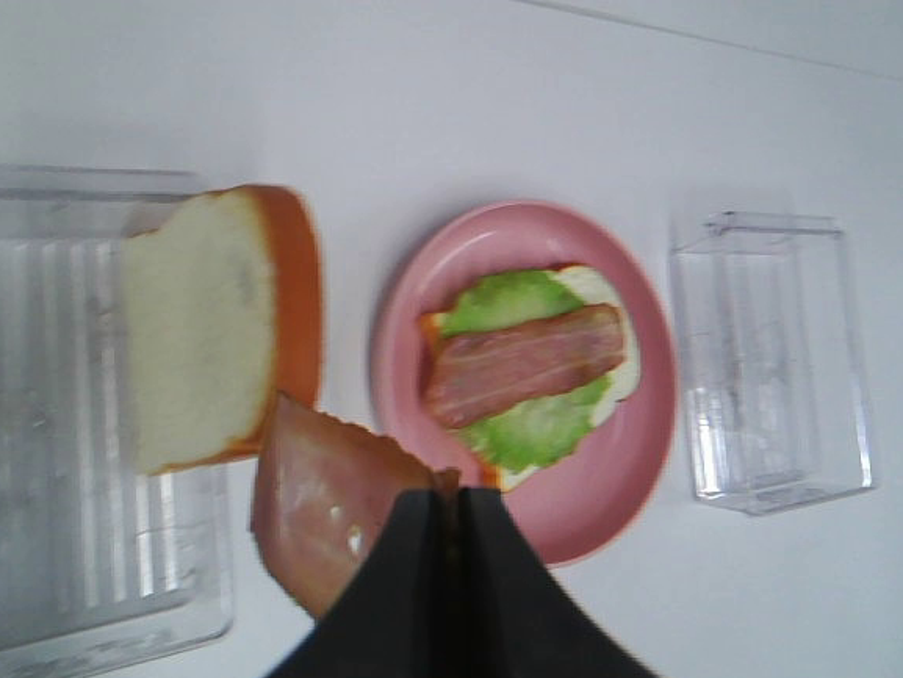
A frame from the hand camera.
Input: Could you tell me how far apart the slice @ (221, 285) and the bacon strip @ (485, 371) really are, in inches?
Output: 7.0 in
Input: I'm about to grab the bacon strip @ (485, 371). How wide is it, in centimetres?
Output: 4.1 cm
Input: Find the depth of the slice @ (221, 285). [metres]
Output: 0.278 m
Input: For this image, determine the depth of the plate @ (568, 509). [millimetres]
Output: 463 mm
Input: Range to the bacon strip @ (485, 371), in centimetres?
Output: 41.8 cm
